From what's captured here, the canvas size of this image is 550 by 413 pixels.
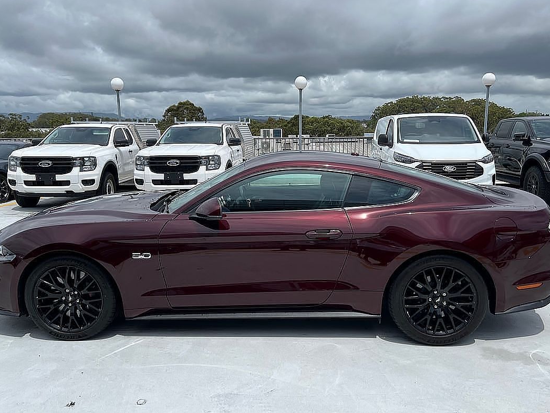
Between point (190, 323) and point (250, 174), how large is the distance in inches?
53.5

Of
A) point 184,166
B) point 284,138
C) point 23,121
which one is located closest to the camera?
point 184,166

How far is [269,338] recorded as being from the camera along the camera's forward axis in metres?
3.71

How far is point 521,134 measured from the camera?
1029 cm

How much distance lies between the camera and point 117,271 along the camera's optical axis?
139 inches

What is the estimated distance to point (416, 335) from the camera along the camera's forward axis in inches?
140

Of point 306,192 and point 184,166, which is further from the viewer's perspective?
point 184,166

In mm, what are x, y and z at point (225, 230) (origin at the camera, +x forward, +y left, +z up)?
(3483, 355, -174)

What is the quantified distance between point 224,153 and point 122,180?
8.68 ft

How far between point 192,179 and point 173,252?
588 cm

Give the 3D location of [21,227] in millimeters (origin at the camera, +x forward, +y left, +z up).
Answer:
(3717, 1933, -156)

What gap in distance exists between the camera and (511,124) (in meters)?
11.0

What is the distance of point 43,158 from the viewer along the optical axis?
9.29 m

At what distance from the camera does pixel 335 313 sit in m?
3.58

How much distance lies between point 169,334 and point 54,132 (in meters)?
8.72

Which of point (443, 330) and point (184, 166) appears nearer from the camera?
point (443, 330)

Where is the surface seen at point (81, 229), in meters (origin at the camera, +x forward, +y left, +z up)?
(3.57, 1.42, -0.17)

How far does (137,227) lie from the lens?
11.6 ft

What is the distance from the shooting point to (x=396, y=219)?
11.4 feet

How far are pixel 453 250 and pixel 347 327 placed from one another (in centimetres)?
108

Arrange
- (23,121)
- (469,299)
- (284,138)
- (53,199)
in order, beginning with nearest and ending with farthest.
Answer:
(469,299), (53,199), (284,138), (23,121)

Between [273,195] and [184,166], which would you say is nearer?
[273,195]

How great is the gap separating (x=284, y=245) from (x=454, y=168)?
19.3 ft
